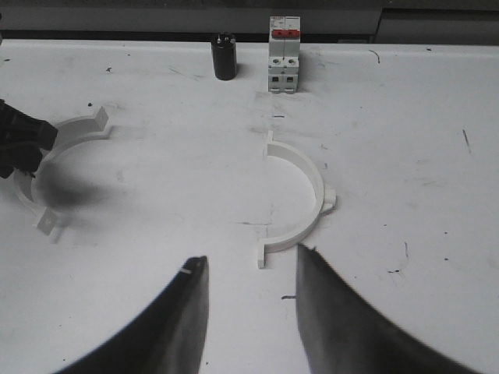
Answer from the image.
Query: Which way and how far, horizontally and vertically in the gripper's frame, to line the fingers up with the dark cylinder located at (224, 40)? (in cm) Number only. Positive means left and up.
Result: 3.3, 6.3
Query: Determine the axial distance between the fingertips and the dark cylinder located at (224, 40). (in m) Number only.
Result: 0.387
